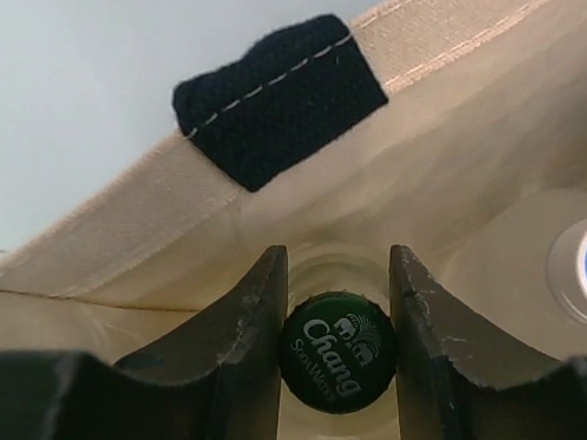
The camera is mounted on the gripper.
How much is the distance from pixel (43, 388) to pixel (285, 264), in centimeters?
10.5 centimeters.
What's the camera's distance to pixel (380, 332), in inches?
4.5 inches.
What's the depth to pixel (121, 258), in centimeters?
12.5 centimeters.
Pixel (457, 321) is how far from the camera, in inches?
3.6 inches.
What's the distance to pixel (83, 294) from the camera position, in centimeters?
12.8 centimeters.
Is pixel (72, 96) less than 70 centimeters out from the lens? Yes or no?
Yes.
